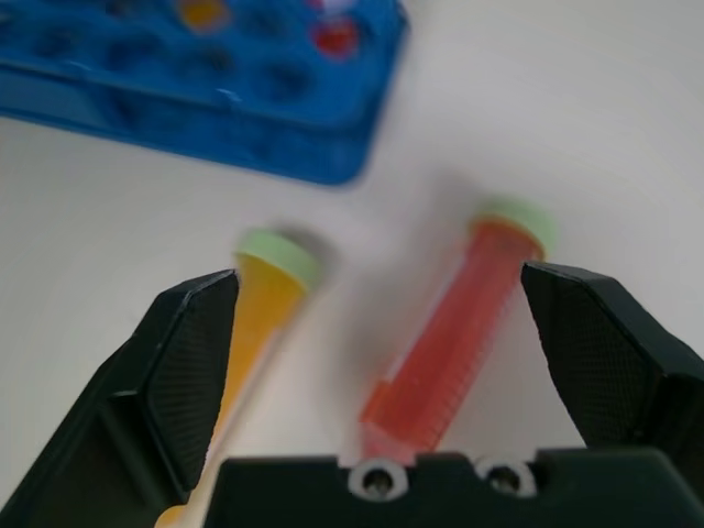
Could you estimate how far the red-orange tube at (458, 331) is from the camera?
154 millimetres.
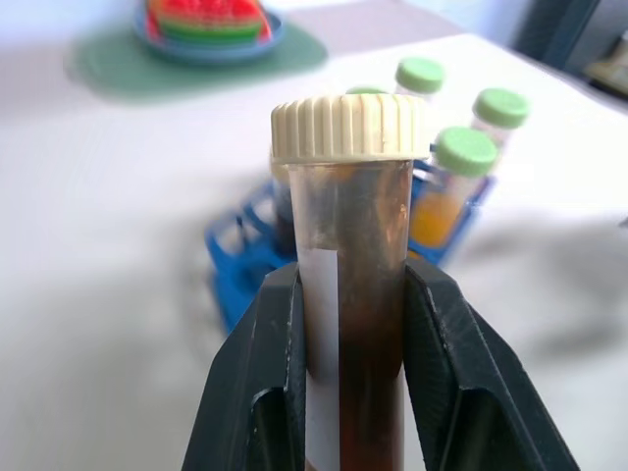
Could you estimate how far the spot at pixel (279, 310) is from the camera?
73 millimetres.
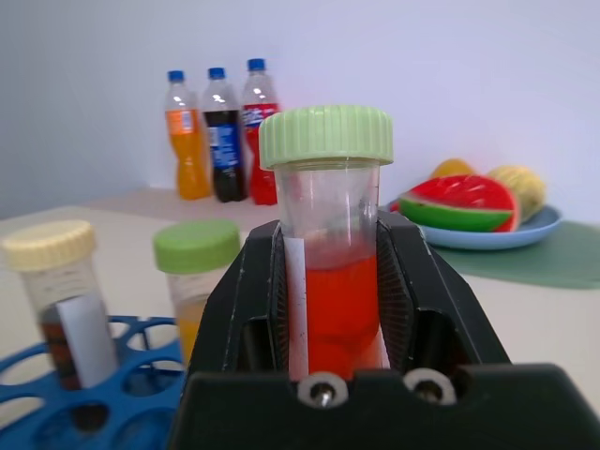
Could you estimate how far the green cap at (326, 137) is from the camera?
77 millimetres.
